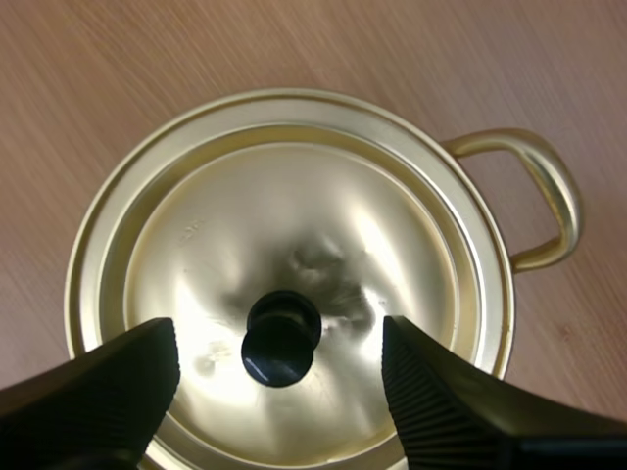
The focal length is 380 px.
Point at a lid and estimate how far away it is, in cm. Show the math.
Location: (310, 195)
Endpoints: (68, 280), (510, 280)
Span in the image = 510 − 68 = 442 px
Real span ≈ 16.9 cm
Depth = focal length × real span ÷ span in the image = 380 × 16.9 ÷ 442 = 14.5 cm
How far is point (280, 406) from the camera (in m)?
0.153
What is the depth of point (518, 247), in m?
0.214
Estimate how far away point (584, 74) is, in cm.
20.4
